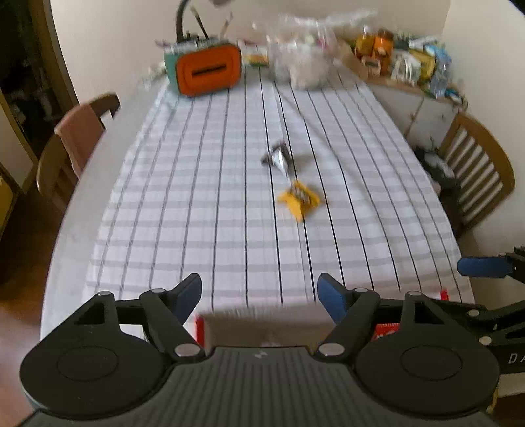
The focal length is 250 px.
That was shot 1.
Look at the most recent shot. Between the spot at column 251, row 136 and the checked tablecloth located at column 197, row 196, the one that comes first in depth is the checked tablecloth located at column 197, row 196.
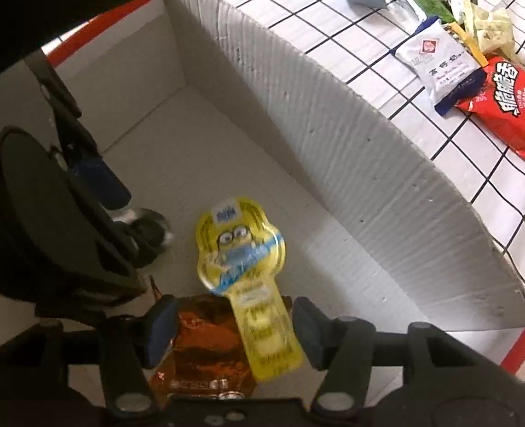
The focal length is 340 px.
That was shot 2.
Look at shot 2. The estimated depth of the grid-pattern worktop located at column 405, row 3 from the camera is 0.296 m.
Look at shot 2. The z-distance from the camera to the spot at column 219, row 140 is 0.247 m.
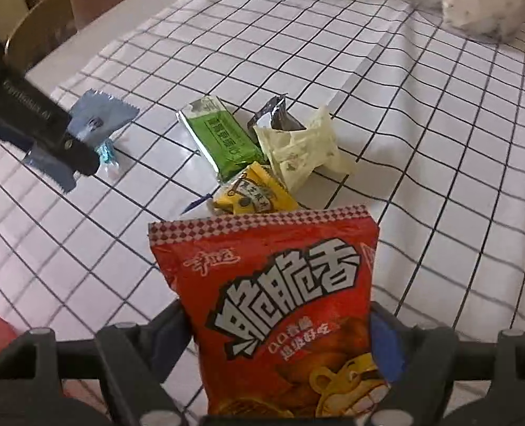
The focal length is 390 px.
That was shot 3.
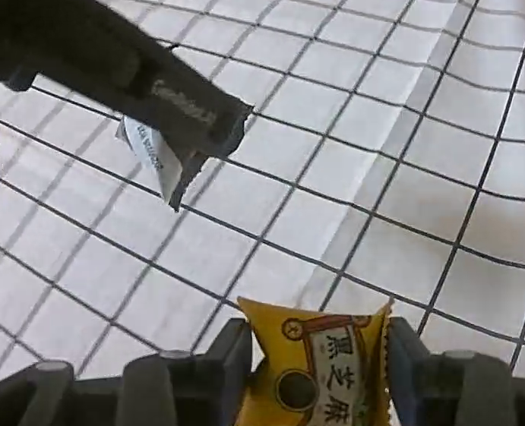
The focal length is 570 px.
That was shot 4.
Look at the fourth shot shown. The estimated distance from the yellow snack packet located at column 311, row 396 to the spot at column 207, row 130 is 0.075 m.
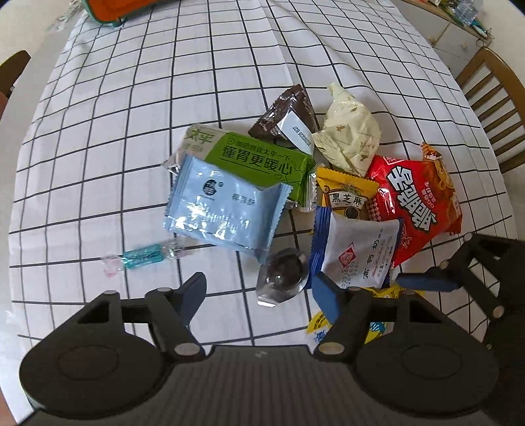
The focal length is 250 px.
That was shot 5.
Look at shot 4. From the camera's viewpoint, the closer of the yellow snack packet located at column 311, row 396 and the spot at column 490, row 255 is the yellow snack packet located at column 311, row 396.
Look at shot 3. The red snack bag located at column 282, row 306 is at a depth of 0.129 m.
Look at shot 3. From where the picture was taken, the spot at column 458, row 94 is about 0.404 m away.
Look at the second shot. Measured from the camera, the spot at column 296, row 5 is 0.300 m away.
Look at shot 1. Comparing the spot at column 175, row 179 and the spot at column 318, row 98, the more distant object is the spot at column 318, row 98.
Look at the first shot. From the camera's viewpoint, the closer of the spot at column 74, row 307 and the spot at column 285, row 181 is the spot at column 74, row 307.
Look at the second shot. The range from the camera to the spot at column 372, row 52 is 0.280 m.
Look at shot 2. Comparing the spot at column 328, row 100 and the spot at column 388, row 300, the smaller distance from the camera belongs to the spot at column 328, row 100.
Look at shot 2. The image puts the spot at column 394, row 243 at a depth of 0.183 m.
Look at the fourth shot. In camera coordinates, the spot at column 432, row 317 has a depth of 0.254 m.
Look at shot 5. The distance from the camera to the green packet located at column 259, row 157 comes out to 0.186 m.
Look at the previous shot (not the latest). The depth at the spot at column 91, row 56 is 0.122 m.
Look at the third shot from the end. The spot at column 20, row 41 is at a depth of 0.590 m.
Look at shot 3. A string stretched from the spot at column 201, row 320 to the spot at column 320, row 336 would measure 0.040 m.
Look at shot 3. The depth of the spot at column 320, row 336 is 0.127 m.
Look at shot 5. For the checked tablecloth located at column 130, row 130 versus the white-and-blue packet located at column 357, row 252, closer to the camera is the white-and-blue packet.
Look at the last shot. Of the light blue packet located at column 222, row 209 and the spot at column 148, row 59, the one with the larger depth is the spot at column 148, row 59.
